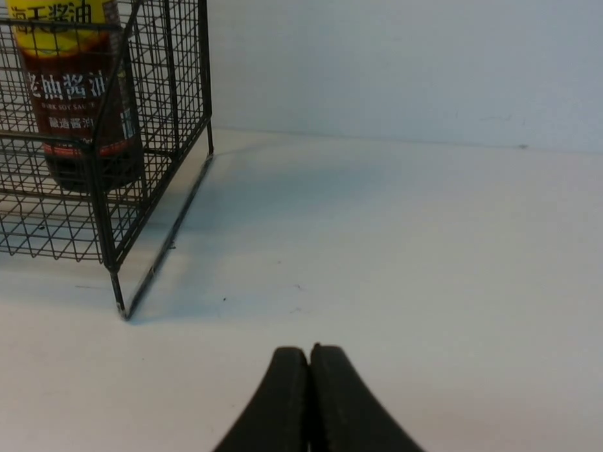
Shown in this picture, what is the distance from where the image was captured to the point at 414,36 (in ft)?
1.75

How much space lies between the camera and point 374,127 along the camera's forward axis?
58.8 centimetres

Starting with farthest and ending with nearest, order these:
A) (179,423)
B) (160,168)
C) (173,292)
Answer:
(160,168) → (173,292) → (179,423)

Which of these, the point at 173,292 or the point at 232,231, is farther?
the point at 232,231

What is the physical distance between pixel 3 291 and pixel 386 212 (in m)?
0.29

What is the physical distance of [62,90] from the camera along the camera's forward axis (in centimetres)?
35.5

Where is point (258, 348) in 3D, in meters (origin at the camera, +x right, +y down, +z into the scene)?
(-0.026, 0.073, 0.349)

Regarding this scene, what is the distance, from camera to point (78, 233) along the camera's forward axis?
43.2 centimetres

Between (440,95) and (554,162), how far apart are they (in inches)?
4.94

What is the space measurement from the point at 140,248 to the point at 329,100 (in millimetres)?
252

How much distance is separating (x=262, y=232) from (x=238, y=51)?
0.20 meters

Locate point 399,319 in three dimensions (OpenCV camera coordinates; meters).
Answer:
(0.063, 0.060, 0.375)

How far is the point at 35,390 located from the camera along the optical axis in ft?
1.04

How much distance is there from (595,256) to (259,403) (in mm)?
415

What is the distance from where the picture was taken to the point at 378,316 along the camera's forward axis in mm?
377

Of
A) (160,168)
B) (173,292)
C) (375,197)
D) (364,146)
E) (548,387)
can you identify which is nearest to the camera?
(548,387)

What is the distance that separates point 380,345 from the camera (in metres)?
0.35

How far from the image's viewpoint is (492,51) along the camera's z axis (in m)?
0.53

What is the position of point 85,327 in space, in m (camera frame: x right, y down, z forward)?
(-0.132, 0.062, 0.356)

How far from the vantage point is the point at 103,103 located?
29.9 cm

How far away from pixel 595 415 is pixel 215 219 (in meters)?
0.29

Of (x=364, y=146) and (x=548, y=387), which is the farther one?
(x=364, y=146)
